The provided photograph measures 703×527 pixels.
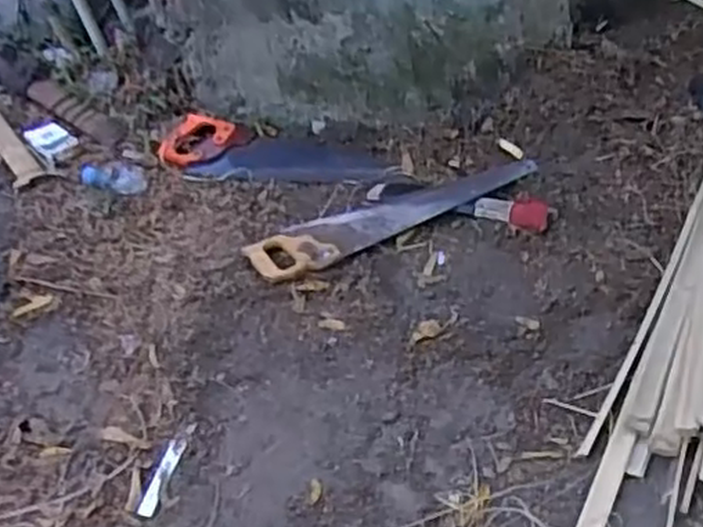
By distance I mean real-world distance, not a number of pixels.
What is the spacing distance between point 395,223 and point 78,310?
53.7cm

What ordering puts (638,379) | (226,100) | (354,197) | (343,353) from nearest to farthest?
(638,379), (343,353), (354,197), (226,100)

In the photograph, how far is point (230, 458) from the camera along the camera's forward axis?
3.903ft

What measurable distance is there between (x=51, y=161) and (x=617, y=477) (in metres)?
1.194

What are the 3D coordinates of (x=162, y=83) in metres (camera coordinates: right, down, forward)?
(-0.370, -0.360, 1.781)

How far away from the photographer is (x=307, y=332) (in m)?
1.338

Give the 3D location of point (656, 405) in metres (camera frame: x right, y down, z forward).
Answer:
(0.416, 0.195, 1.076)

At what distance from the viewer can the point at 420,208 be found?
4.817ft

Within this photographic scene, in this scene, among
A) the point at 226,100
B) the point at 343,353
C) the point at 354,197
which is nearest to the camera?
the point at 343,353

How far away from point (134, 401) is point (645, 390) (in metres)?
0.752

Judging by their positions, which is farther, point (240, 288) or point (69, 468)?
point (240, 288)

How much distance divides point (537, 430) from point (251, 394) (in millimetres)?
430

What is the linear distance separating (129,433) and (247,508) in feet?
0.767

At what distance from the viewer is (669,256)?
51.51 inches

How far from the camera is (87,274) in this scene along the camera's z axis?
1.491m

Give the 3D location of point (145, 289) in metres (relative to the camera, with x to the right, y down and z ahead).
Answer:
(-0.334, 0.047, 1.459)

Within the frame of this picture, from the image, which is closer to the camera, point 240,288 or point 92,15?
point 240,288

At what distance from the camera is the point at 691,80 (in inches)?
60.18

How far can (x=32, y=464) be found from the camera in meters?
1.232

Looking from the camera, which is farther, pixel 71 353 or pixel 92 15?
pixel 92 15

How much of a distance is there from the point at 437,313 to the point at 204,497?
442 mm

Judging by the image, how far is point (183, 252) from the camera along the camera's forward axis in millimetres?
1514

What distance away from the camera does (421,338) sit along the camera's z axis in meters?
1.286
